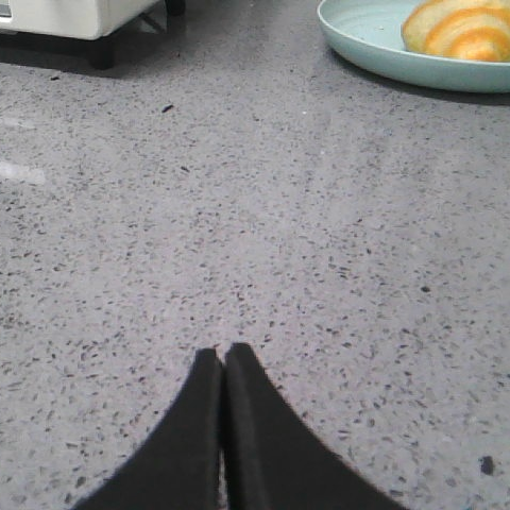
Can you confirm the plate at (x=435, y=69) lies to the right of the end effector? Yep.
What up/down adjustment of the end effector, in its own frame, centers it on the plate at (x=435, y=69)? You'd move 5.8 centimetres up.
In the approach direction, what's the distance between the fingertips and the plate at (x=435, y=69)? It's 23.7 centimetres.
